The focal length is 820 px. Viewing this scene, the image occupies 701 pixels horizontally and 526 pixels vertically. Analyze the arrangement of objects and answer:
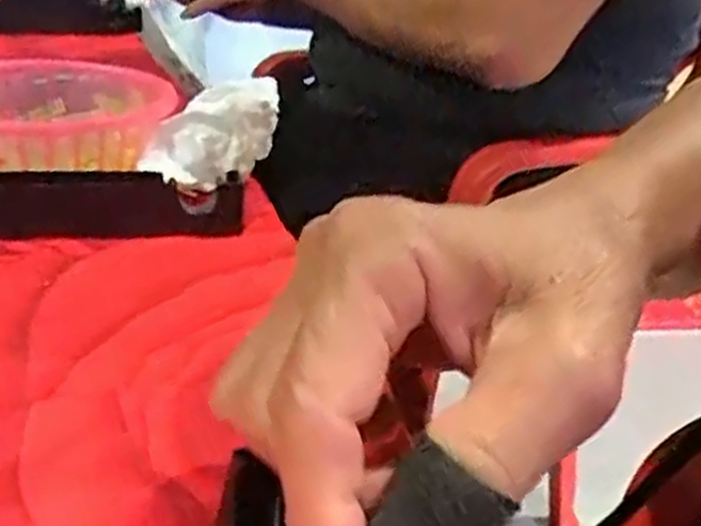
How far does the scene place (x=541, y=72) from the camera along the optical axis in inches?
25.49

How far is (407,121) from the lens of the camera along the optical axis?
647mm

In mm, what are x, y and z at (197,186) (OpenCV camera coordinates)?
(-88, -45, 469)

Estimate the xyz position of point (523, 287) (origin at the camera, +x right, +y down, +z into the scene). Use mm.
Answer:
(39, 5, 194)

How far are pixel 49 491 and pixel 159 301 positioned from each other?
0.431 ft

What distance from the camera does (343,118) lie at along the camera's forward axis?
658mm

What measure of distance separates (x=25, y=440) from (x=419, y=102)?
1.511 ft

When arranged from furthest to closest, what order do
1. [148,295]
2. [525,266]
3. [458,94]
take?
[458,94] > [148,295] > [525,266]

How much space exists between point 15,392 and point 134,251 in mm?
133

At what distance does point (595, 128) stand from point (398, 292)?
574mm

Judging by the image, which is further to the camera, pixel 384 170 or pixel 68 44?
pixel 68 44

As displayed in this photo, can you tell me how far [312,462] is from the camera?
0.563 feet

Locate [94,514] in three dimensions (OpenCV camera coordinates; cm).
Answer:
(-7.3, 7.2, 23.0)

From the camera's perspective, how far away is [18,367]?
11.53 inches

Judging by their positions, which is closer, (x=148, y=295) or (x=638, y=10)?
(x=148, y=295)

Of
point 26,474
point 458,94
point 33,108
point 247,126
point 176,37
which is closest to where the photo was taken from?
point 26,474

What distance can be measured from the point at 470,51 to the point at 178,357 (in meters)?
0.410

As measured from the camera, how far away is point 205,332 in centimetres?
32.9

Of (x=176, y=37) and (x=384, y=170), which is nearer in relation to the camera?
(x=384, y=170)

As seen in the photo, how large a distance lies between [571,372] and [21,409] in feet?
0.587

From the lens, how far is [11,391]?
10.95 inches

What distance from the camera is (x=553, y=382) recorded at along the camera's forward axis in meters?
0.183

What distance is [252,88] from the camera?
1.558 feet
